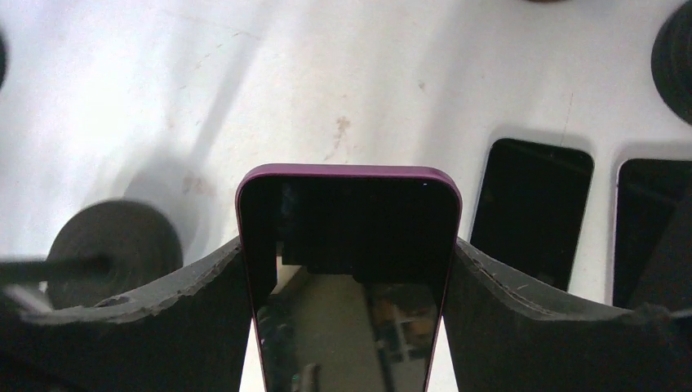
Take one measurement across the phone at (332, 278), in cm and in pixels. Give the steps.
Real size ≈ 6.9 cm
Edges: (247, 278), (447, 278)
Apparent size = 447 - 247 = 200 px
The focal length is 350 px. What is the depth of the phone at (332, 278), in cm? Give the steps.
Distance from the camera = focal length * real size / apparent size = 350 * 6.9 / 200 = 12.1 cm
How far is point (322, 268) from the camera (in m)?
0.119
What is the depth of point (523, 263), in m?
0.249
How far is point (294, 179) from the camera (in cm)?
10.5
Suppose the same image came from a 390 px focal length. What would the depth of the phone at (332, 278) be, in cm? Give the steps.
Distance from the camera = focal length * real size / apparent size = 390 * 6.9 / 200 = 13.5 cm
